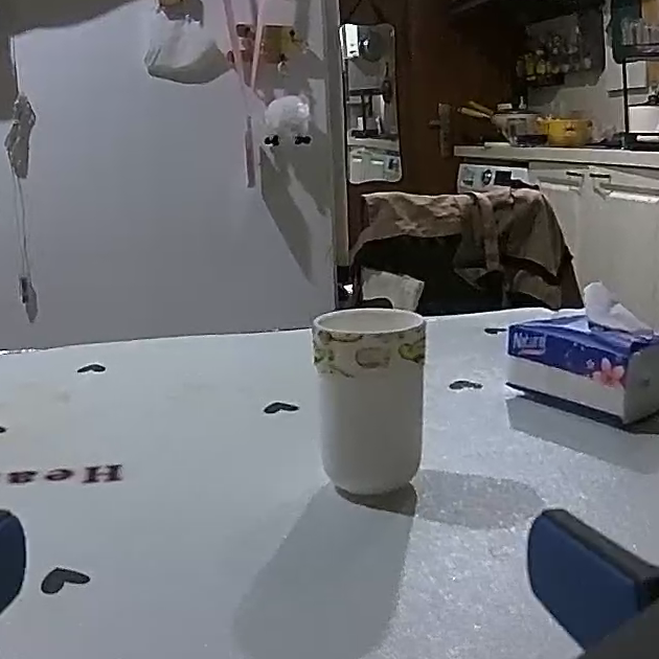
how far away is the tissue box from the camera in this shot
Report lengths in cm. Answer: About 52.0 cm
How long is it, the white cup @ 367,355 (cm)? Answer: About 11.3 cm
Planning a pinch grasp: is the white cup @ 367,355 narrower than the 10 cm finger gap? Answer: Yep
